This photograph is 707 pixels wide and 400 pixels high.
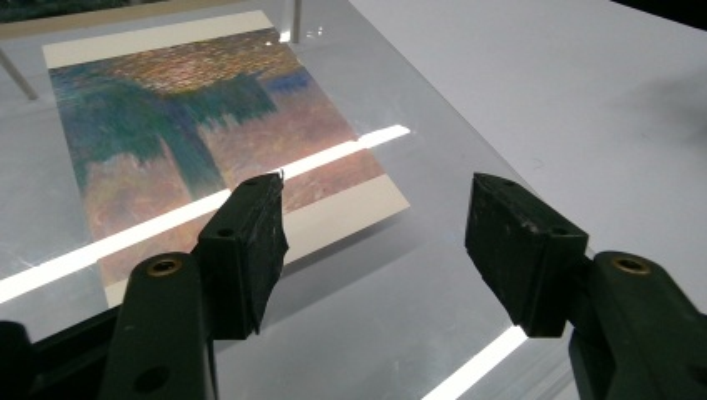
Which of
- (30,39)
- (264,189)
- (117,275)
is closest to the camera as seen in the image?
(264,189)

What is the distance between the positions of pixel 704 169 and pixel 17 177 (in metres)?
0.440

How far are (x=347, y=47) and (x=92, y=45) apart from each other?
0.678ft

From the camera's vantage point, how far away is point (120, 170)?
163 mm

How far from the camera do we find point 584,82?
1.066 feet

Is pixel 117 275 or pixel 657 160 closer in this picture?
pixel 117 275

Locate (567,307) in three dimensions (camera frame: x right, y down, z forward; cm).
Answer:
(4.6, 2.3, 7.7)

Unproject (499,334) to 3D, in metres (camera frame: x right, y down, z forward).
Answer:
(0.064, 0.059, 0.160)

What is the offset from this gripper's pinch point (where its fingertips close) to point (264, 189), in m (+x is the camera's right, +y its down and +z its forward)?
(-0.033, -0.005, -0.016)

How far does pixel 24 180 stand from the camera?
0.207m

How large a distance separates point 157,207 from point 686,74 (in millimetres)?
469

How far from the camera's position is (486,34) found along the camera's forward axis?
1.266ft

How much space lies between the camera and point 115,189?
6.19 inches

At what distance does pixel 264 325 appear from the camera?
0.511 feet

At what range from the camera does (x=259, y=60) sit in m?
0.220

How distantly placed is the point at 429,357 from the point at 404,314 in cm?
2.1

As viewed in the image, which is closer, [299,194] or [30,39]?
[299,194]

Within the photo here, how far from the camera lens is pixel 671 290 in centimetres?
6.3

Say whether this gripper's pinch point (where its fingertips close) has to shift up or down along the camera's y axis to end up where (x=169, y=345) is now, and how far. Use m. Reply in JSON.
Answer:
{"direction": "down", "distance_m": 0.020}

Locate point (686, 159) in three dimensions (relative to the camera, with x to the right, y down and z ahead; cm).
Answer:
(23.7, -2.9, 25.6)

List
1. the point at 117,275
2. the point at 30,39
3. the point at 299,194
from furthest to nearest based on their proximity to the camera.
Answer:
the point at 30,39
the point at 299,194
the point at 117,275

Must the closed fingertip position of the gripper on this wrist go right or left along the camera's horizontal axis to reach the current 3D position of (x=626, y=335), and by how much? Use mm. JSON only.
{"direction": "right", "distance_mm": 32}

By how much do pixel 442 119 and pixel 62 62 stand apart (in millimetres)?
239

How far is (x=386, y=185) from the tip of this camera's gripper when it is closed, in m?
0.069

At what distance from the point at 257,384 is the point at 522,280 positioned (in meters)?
0.110

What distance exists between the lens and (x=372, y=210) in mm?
170

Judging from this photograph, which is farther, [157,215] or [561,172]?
[561,172]
